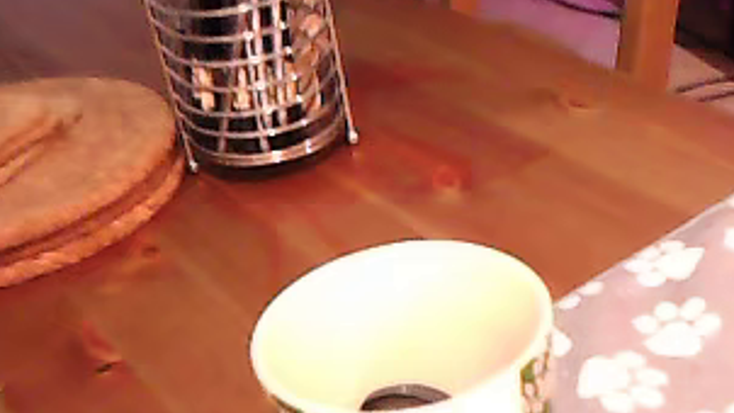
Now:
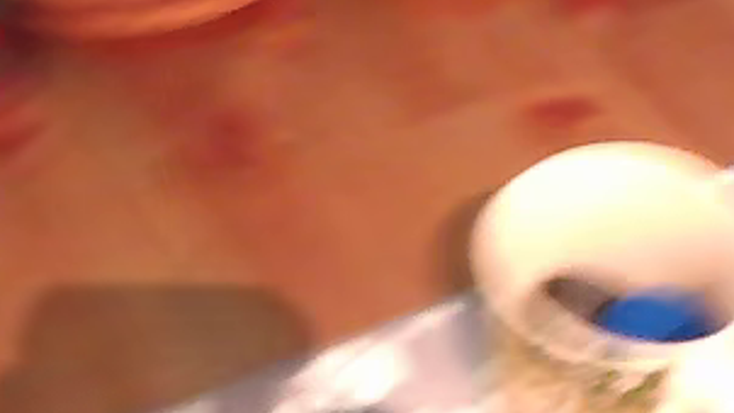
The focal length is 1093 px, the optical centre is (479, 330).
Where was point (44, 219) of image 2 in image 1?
out of view
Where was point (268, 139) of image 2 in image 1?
[115, 352]
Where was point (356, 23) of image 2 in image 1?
[210, 241]
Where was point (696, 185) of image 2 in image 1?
[475, 268]
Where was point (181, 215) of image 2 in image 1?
out of view
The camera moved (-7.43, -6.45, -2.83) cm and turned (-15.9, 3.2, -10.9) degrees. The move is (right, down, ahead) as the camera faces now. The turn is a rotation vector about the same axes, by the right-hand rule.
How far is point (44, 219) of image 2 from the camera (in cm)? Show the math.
In image 1: out of view, so can't triangulate
Estimated depth ≈ 41.6 cm
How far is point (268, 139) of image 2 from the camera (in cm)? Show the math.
In image 1: (115, 352)
Lens distortion: small
With the camera's turn undone = (115, 352) rotated by (15.9, -3.2, 10.9) degrees = (61, -40)
Parallax in x = 61 - 268 = -207 px
Pixels from centre = 61 - 479 = -418 px
Depth = (focal length × move right - pixels from centre × move ahead) / parallax = (1093 × (-7.43) - (-418) × (-2.83)) / (-207) = (-8120.99 - 1182.94) / (-207) = -9303.93 / (-207) = 44.9 cm
